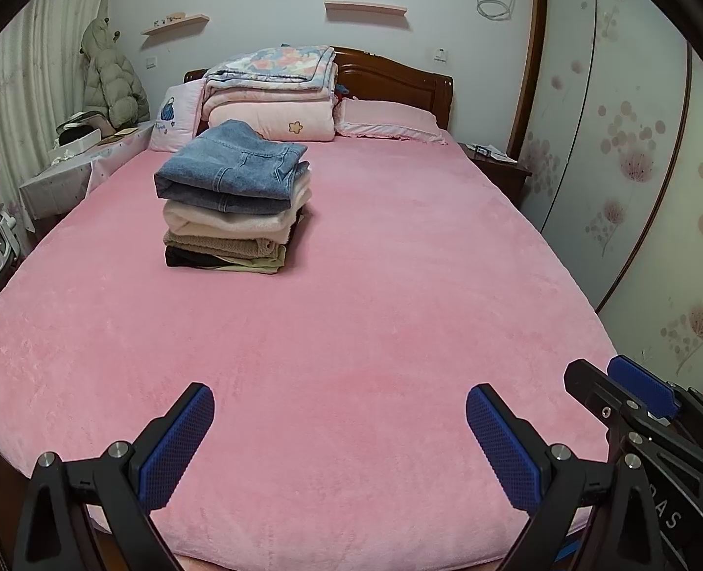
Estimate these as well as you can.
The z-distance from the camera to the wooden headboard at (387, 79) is 1596 millimeters.
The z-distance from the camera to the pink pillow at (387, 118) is 1521 millimeters.
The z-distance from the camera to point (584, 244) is 1220 millimeters.
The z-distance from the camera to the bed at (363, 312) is 453 millimeters.
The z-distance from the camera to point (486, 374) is 372 millimeters.
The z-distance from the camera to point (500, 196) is 983 millimeters.
